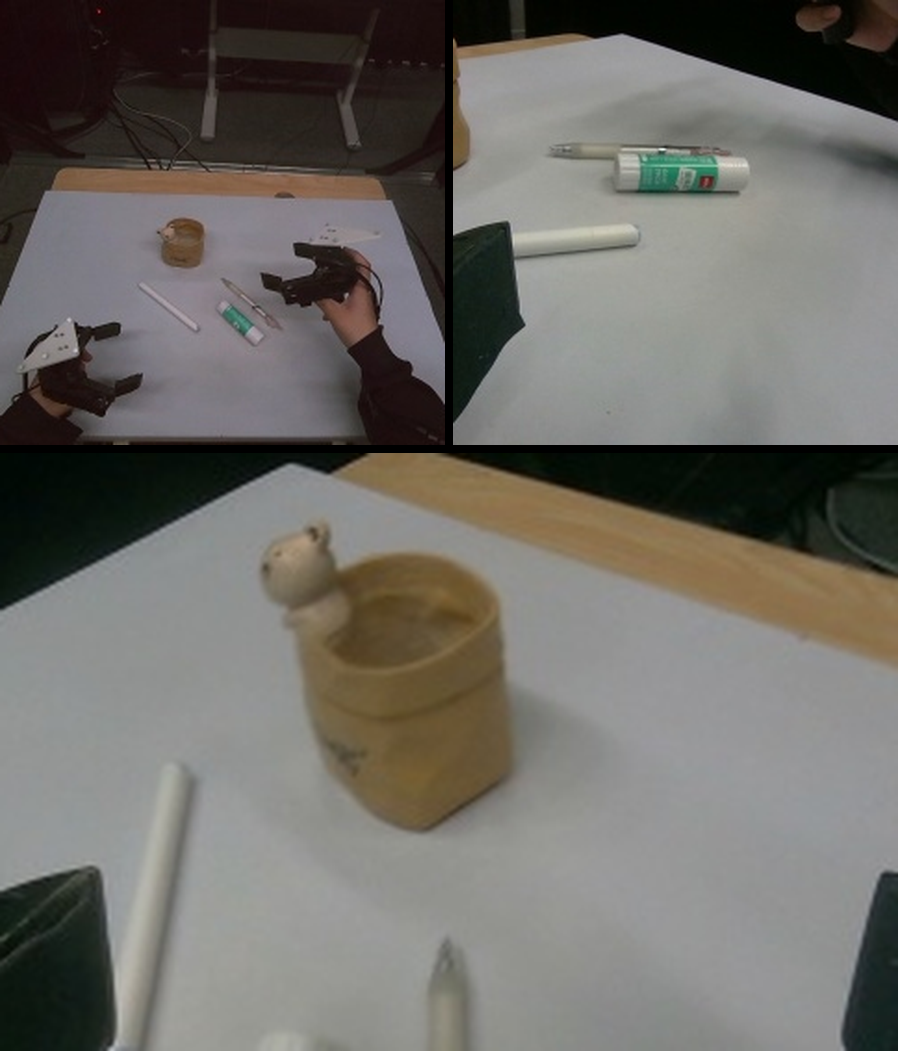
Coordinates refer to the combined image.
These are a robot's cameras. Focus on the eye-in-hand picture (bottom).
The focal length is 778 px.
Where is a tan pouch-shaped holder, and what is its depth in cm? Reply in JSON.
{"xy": [411, 700], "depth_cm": 25.4}
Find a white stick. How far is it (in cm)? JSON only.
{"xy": [147, 914], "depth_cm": 28.4}
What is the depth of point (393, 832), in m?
0.305
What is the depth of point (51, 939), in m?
0.074
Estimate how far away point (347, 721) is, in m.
0.272
